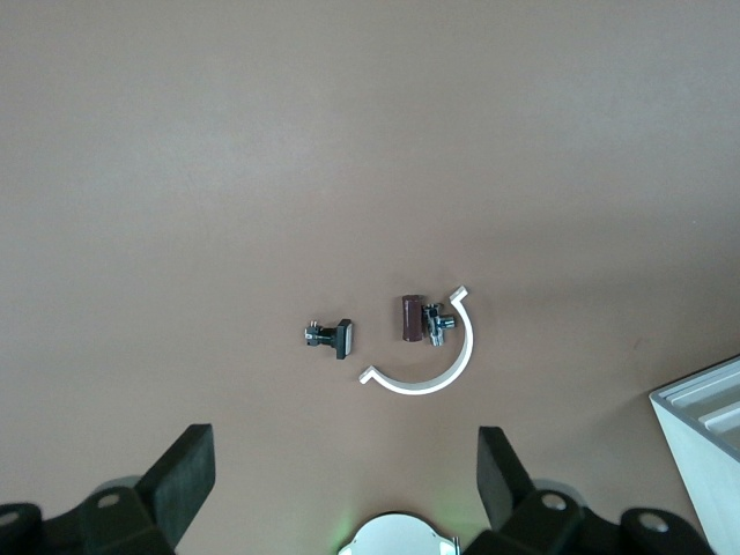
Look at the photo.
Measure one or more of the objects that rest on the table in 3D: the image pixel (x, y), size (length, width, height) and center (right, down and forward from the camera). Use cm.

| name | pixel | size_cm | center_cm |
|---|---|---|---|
| dark brown cylinder | [412, 304] | [6.0, 2.4, 2.6] | [5.8, 5.4, 62.7] |
| white curved plastic part | [443, 380] | [19.8, 9.5, 2.3] | [8.6, 11.1, 63.9] |

